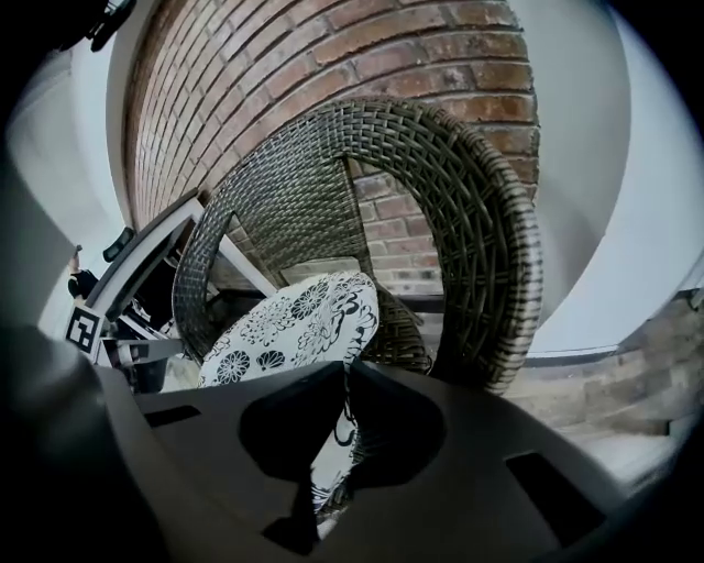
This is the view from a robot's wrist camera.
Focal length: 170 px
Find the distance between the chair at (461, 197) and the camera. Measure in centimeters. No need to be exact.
9 cm
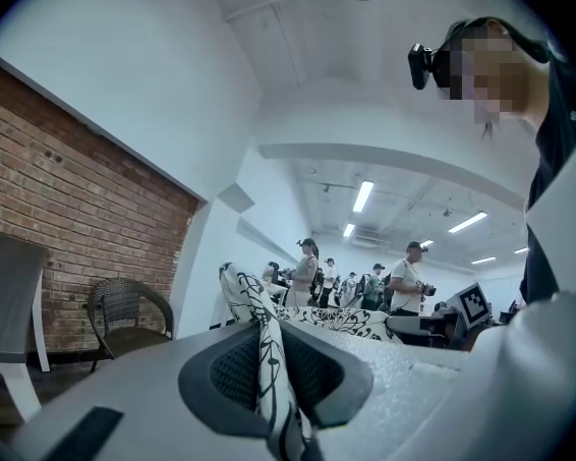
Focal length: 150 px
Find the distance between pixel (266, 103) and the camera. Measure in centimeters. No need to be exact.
142 cm
